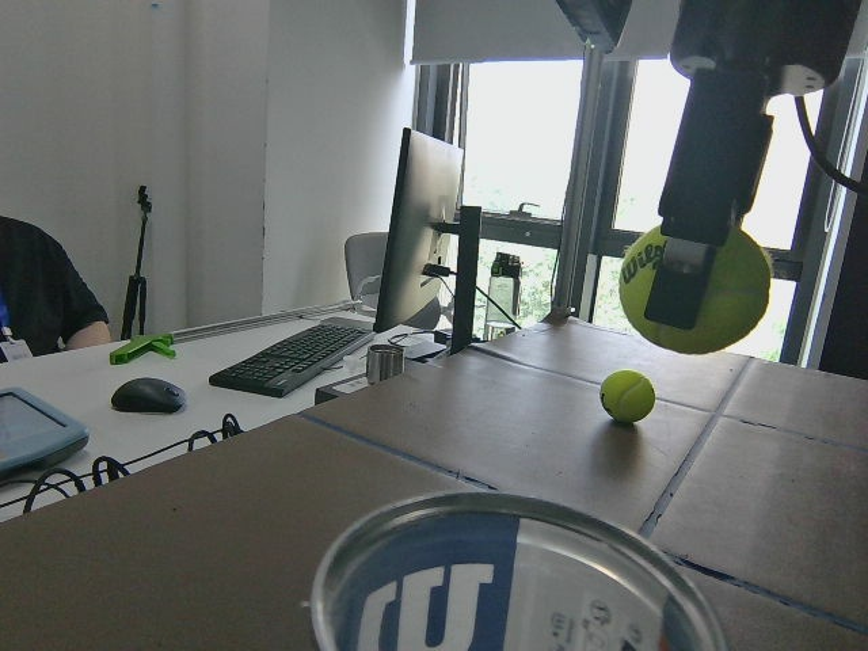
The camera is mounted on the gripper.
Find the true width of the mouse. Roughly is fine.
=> 2 inches.
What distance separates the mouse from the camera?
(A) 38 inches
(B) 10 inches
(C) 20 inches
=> A
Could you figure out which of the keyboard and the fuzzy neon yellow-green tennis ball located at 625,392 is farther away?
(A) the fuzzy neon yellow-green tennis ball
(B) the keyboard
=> B
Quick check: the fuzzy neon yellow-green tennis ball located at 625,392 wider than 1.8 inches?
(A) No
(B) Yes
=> B
